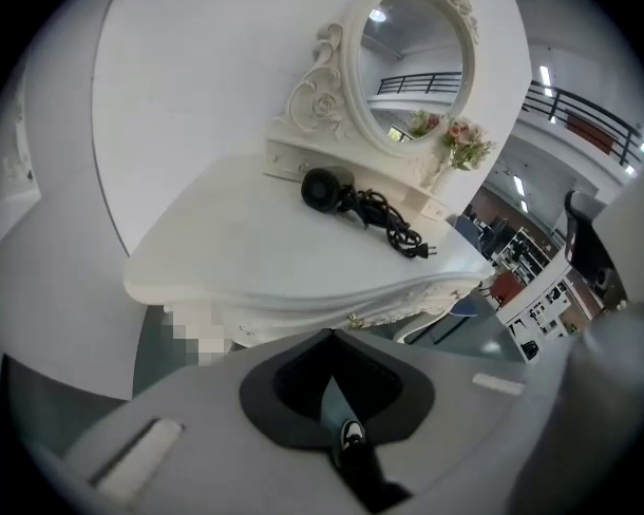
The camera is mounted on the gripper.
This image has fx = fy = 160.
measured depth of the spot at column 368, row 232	0.276 m
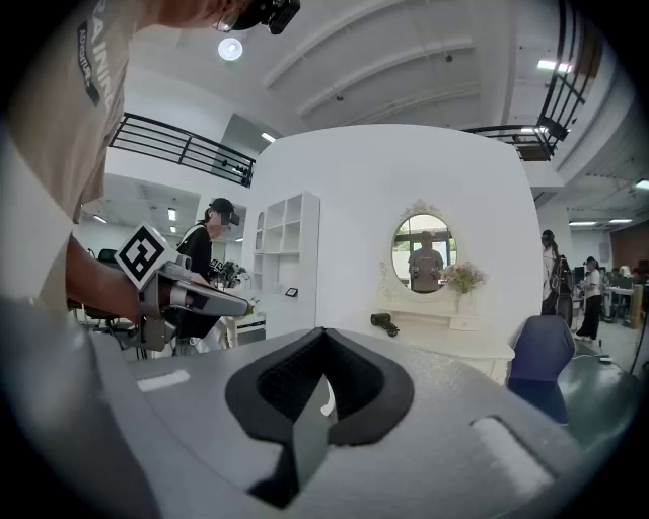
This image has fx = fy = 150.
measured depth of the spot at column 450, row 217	0.842 m
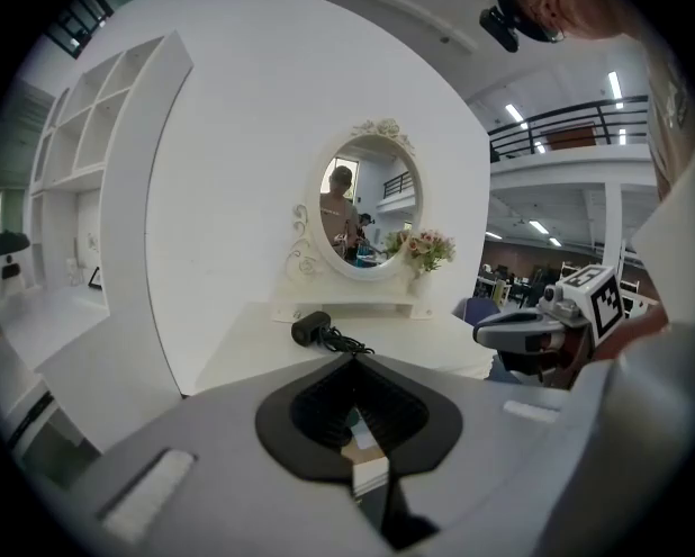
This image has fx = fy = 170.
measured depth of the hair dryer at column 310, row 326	0.440 m
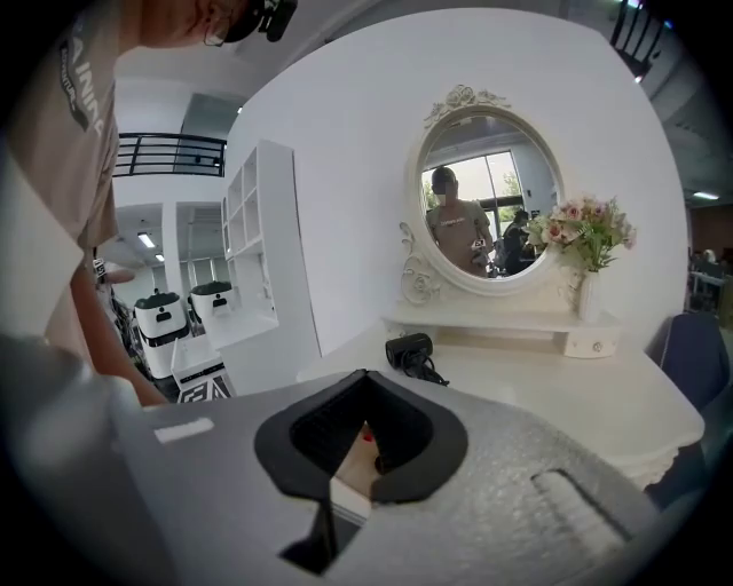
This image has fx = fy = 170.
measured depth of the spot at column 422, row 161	0.502 m
